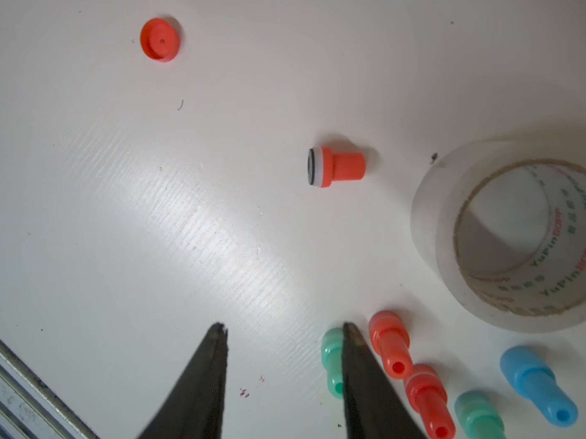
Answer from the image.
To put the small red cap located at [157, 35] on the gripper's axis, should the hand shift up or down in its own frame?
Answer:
up
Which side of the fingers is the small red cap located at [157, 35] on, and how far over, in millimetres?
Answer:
91 mm left
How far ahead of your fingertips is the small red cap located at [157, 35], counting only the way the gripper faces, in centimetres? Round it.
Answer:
about 16 cm
